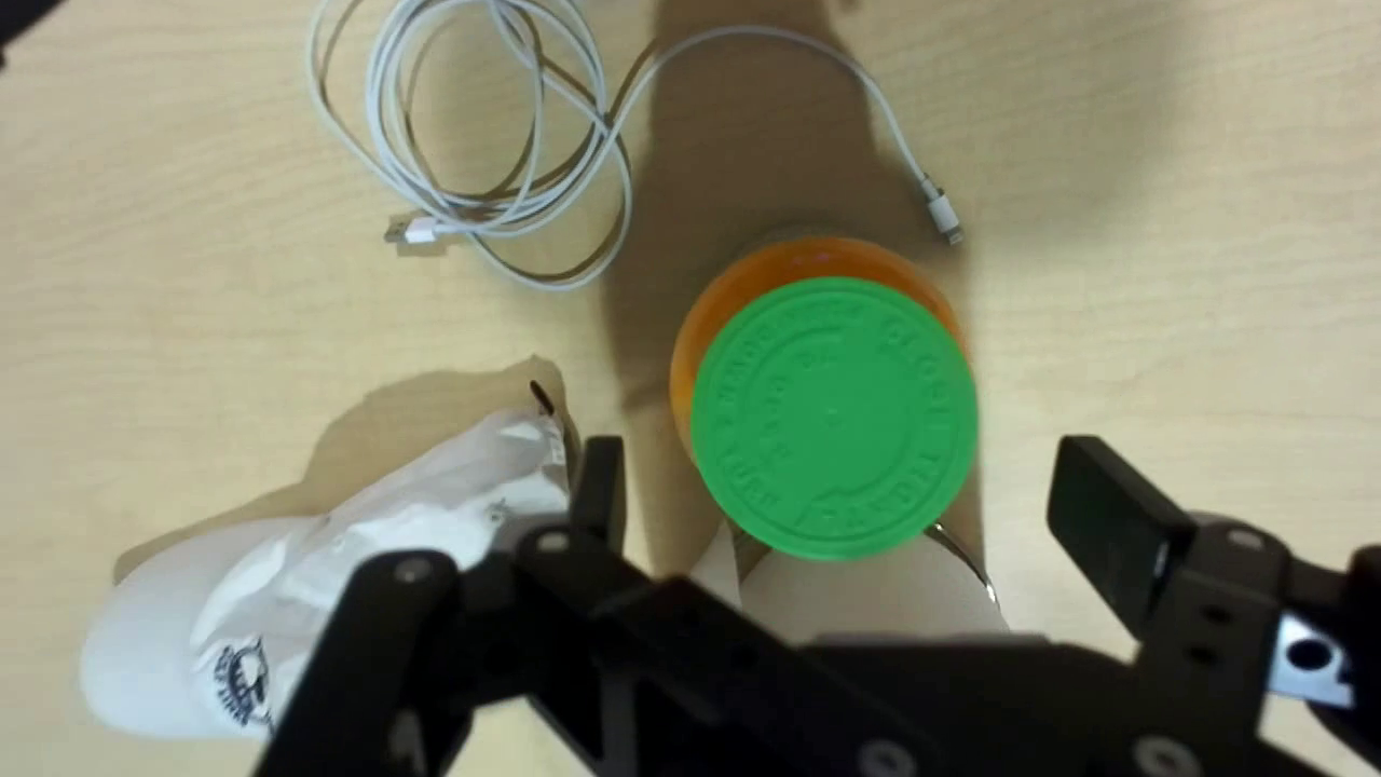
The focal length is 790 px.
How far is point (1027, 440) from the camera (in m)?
0.38
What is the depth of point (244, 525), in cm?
43.1
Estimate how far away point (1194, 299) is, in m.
0.35
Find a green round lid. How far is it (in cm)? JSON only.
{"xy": [836, 397], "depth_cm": 20.3}
